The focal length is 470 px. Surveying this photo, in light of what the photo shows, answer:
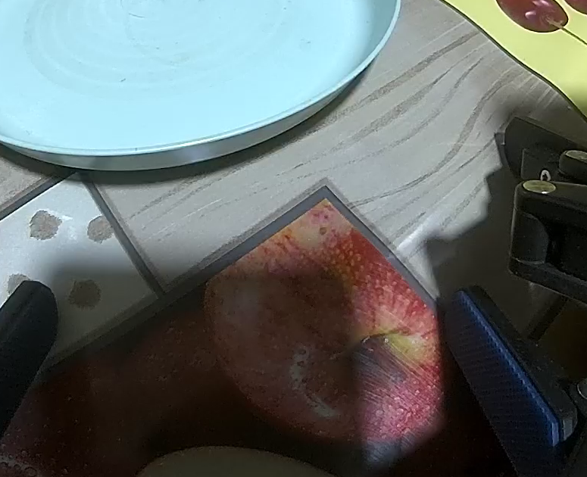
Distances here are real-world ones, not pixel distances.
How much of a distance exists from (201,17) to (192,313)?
10.9 cm

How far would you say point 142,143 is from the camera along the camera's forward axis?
0.431ft

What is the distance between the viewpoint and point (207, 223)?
0.415 feet

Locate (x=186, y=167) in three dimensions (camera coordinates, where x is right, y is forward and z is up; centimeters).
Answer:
(-3.1, 13.3, 2.0)

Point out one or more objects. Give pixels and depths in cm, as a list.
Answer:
- large plate (167, 33): 15.3 cm
- table (410, 139): 14.5 cm

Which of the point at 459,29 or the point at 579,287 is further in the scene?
the point at 459,29

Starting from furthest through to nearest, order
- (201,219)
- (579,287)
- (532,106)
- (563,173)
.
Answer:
(532,106) > (201,219) > (563,173) > (579,287)

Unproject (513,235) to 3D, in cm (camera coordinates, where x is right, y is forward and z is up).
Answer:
(4.5, 8.8, -0.1)

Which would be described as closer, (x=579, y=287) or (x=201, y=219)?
(x=579, y=287)

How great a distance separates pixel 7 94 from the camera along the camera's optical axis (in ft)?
0.439

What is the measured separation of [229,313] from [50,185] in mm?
66

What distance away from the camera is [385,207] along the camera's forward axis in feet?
0.438

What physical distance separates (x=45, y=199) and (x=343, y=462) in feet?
0.356

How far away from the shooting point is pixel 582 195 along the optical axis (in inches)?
3.22

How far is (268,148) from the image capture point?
138mm

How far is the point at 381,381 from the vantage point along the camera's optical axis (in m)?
0.113

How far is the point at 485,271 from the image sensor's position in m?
0.127

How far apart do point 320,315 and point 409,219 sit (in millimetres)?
39
